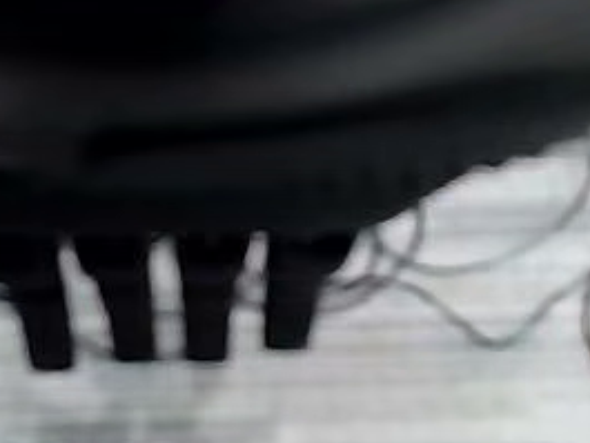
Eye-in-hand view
Looking at the spot at (359, 94) and the spot at (168, 412), what sits nearer the lens is the spot at (359, 94).
Looking at the spot at (241, 221) and the spot at (506, 392), the one further back is the spot at (506, 392).
From where the picture was taken, the spot at (177, 408) is about fifty-three centimetres away.
Seen from the camera, of the spot at (499, 190) and the spot at (283, 421) the further one is the spot at (499, 190).
The segment joining the spot at (506, 392) and the spot at (241, 221) has a length of fifty-five centimetres.
